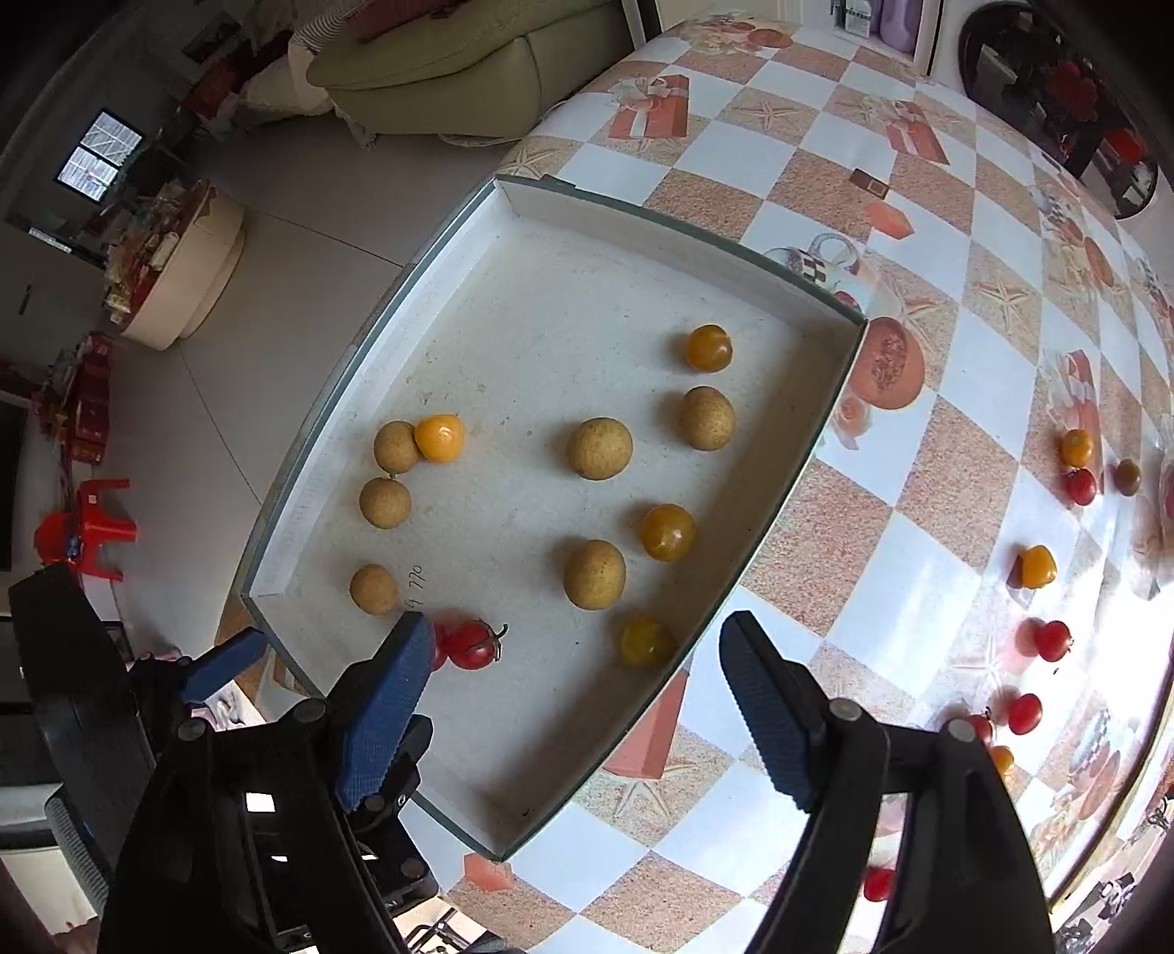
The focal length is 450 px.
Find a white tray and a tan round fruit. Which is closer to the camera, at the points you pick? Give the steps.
White tray: pixel (552, 306), depth: about 22.0 cm
Tan round fruit: pixel (593, 577), depth: about 17.3 cm
Depths: 17.3 < 22.0
Answer: tan round fruit
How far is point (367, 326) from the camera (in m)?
0.256
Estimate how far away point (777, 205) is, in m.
0.201
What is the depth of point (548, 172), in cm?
23.8
